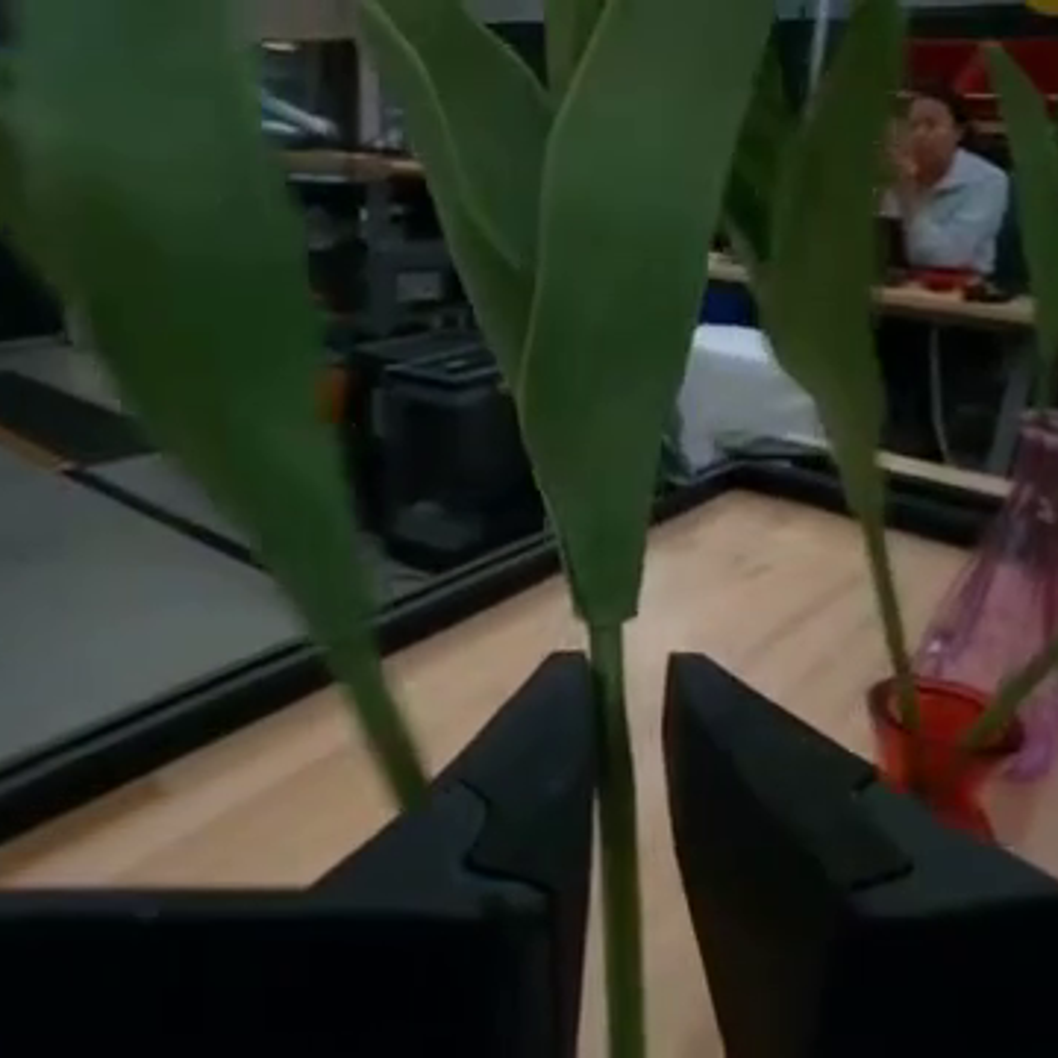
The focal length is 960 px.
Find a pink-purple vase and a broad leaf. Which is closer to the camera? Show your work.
Pink-purple vase: pixel (1003, 612), depth ≈ 39.2 cm
Broad leaf: pixel (650, 113), depth ≈ 10.2 cm
Comparison: 10.2 < 39.2
Closer to the camera: broad leaf
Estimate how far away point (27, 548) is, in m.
2.460
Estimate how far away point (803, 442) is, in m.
0.776
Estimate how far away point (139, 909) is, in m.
0.034
